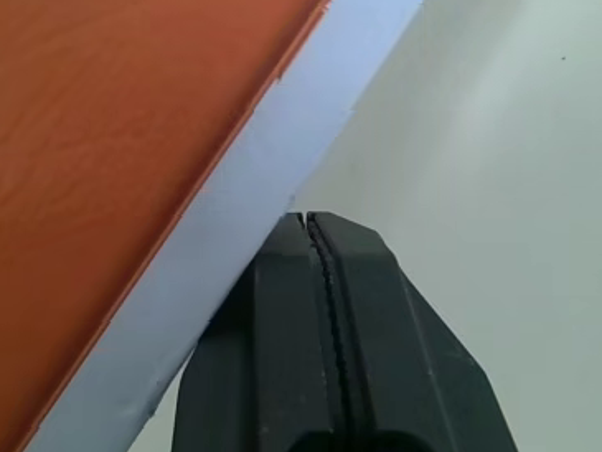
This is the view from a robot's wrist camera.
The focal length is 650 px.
What is the depth value of pixel <94, 439> (centimeters)? Round it. Number only.
7
Report the depth value at pixel <60, 142>. (in centimeters) Round it. Number only.
8
What's the length of the vector from pixel <5, 170> to pixel <277, 177> (centimeters)? Round it. Number only.
3
Kindly provide the distance between pixel <5, 137> and pixel <202, 368>. (in centimeters) Round it. Number only.
4
I want to know how far pixel <277, 177> is from the camera. (in centimeters) Round it. Number only.
7
Please tell me the depth of pixel <5, 170> as seen from the camera. (in centimeters) Round it. Number only.
8
